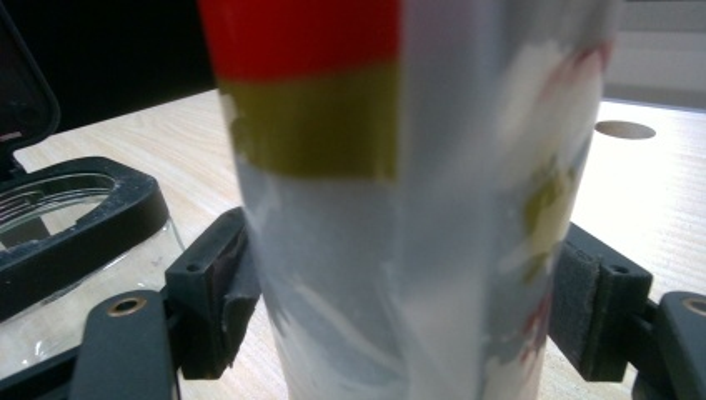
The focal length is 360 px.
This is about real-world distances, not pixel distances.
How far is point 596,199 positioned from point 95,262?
0.274 m

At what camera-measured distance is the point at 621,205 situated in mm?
230

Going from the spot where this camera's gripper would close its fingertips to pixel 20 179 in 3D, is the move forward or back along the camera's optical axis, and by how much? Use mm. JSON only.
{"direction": "forward", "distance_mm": 39}

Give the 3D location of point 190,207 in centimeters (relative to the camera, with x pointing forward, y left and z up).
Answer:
(28.6, 12.8, -0.5)

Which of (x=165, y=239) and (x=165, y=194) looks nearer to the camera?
(x=165, y=239)

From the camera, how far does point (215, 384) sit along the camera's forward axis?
15.6 cm

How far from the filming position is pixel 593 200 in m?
0.237

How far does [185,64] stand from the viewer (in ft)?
2.615

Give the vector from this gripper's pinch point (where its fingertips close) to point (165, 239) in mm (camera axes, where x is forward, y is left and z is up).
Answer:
(21, 78, -6)

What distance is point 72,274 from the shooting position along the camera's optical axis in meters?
0.110

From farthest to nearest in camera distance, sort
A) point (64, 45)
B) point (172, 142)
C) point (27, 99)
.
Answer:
1. point (64, 45)
2. point (172, 142)
3. point (27, 99)

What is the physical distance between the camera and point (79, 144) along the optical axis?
1.369ft

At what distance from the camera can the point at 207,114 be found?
1.504 ft

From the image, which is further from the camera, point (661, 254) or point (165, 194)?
point (165, 194)

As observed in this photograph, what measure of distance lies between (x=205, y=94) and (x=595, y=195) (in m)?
0.501

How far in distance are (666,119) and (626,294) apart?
36.8 centimetres

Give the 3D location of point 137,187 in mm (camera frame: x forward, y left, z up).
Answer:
(132, 78, 5)

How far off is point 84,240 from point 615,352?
140 millimetres

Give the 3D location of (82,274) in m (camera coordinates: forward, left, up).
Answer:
(0.112, 0.084, -0.023)

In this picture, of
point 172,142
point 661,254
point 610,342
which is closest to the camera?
point 610,342

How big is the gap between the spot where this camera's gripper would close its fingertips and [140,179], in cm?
9.5

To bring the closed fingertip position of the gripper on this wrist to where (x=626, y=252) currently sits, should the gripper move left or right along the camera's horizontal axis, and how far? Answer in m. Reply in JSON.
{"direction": "right", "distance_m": 0.141}

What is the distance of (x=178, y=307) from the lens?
2.59 inches

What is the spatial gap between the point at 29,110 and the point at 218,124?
0.269 m

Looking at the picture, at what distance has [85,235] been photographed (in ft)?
0.364

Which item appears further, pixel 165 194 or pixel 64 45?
pixel 64 45

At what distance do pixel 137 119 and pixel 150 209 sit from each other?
0.411m
